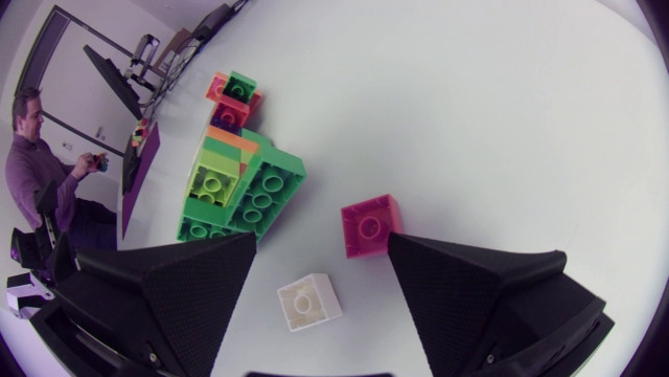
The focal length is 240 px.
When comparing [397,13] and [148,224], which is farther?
[148,224]

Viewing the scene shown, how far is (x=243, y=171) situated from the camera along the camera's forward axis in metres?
0.15

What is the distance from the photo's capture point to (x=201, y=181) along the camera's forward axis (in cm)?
15.3

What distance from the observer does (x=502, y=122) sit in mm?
123

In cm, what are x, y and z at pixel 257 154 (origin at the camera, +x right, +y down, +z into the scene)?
(-4.2, -1.4, 14.2)

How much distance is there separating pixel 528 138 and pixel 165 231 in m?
0.47

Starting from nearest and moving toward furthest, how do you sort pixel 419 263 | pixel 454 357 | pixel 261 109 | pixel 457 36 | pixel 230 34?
pixel 454 357, pixel 419 263, pixel 457 36, pixel 261 109, pixel 230 34

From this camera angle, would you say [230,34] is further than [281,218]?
Yes

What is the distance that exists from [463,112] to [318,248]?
0.14 meters

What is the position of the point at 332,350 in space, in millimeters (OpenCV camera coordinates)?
(5, 119, 131)

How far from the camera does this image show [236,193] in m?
0.15

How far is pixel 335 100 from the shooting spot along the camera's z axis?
21.1 cm

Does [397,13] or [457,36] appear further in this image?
[397,13]

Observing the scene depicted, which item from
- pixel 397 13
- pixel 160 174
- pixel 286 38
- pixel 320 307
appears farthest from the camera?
pixel 160 174

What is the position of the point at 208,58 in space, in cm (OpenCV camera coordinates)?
(-33.2, -33.5, 55.5)

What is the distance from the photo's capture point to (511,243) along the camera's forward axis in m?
0.10

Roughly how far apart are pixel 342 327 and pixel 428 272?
0.302ft

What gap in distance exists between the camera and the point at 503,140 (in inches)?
4.71

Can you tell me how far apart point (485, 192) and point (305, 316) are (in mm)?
133

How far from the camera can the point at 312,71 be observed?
0.25 meters

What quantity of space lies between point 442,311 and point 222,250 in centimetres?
8.2

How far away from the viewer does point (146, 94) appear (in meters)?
1.71

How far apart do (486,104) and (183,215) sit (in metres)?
0.22
